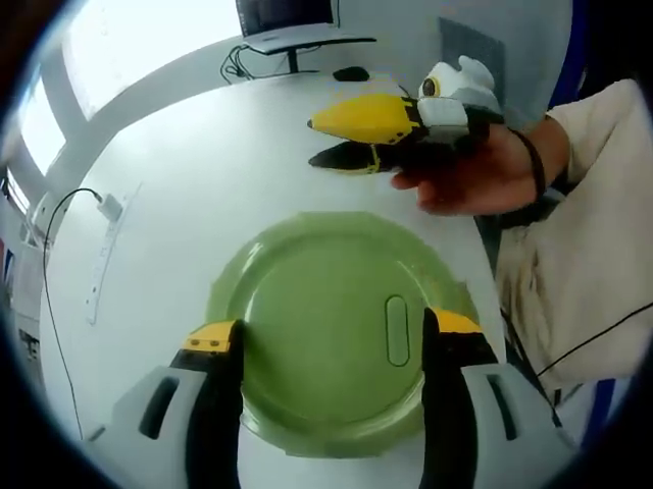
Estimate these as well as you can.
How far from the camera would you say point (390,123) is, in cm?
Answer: Roughly 11.2 cm from the viewpoint.
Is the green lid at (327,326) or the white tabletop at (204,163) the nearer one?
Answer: The green lid, by the look of it.
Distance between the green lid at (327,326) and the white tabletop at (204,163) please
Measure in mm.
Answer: Roughly 331 mm.
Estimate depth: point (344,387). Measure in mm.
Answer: Maybe 97 mm.
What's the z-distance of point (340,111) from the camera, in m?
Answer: Estimated at 0.112 m.
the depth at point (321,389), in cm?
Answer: 9.7 cm, roughly.
